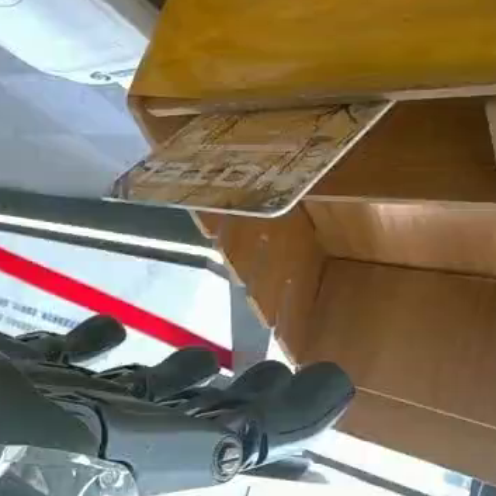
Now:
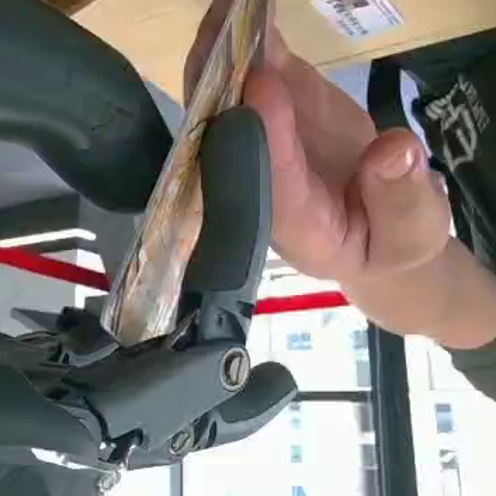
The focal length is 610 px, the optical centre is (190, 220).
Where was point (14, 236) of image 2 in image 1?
[149, 236]
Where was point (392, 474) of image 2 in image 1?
out of view
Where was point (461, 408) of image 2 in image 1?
out of view
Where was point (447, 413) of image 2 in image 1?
out of view
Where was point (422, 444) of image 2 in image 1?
out of view
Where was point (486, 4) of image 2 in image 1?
out of view
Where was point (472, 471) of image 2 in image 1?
out of view
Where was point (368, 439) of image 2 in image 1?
out of view
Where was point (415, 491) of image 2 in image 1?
out of view
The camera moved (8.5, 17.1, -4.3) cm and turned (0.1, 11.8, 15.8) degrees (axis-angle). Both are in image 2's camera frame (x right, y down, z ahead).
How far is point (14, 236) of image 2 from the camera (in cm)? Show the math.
Same point in image 1: (149, 236)
Lens distortion: small
Corrected for the turn = (149, 236) rotated by (-0.1, -11.8, -15.8) degrees = (27, 266)
Parallax in y = 266 - 236 = 30 px
Pixels from centre = 266 - 220 = 46 px
Depth = (focal length * move down - pixels from centre * move ahead) / parallax = (610 * 17.1 - 46 * (-4.3)) / 30 = (10431 - (-197.8)) / 30 = 10628.8 / 30 = 354.3 cm
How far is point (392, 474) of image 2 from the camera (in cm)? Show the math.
Same point in image 1: out of view, so can't triangulate
Depth ≈ 297.6 cm
